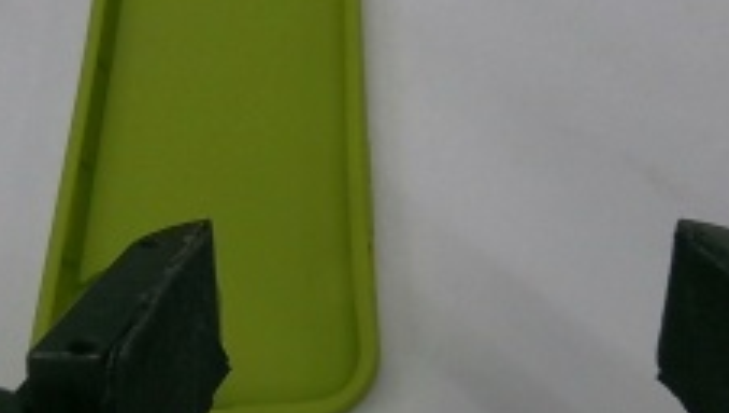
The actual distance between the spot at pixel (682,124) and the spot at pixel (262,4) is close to 0.123 m.
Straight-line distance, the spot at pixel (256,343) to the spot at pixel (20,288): 0.063 m.
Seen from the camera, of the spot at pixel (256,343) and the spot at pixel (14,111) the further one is the spot at pixel (14,111).
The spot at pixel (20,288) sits 0.175 m from the camera.
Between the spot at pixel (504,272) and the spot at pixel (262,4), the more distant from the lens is the spot at pixel (262,4).
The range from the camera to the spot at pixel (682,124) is 0.184 m.
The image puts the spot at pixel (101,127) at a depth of 0.194 m.
